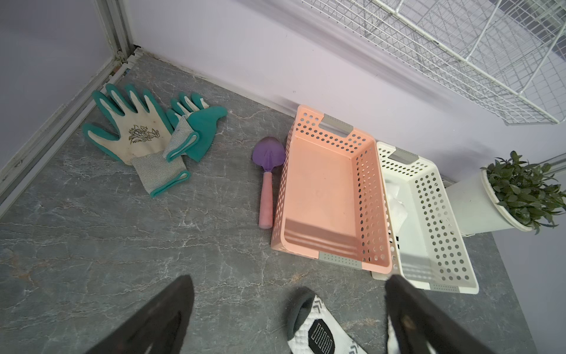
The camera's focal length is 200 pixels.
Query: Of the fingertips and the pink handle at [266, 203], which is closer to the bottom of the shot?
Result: The fingertips
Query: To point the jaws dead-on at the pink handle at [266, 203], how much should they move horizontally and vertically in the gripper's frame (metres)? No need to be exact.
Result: Left by 0.04 metres, down by 0.13 metres
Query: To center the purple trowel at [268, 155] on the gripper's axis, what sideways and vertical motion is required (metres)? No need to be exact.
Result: Left by 0.04 metres, down by 0.07 metres
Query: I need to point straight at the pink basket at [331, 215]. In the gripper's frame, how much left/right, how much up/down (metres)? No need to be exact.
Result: Right by 0.10 metres, down by 0.19 metres
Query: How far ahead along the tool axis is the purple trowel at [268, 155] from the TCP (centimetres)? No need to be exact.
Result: ~33 centimetres
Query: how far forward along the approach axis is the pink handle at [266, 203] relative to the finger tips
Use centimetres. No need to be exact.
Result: ~25 centimetres
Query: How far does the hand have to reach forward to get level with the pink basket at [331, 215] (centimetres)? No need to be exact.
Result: ~29 centimetres
